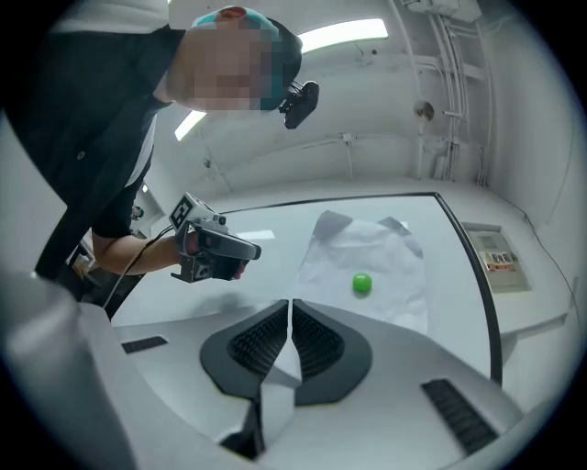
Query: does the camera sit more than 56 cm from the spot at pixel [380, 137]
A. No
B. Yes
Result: B.
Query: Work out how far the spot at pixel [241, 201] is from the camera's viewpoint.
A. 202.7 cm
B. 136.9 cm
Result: A.
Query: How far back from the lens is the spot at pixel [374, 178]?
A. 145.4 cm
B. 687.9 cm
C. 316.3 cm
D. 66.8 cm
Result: A.
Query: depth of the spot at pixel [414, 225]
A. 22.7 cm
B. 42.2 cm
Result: A.
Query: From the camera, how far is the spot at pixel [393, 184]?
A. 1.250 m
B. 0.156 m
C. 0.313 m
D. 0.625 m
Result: A.
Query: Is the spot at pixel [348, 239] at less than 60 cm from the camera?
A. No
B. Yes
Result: B.
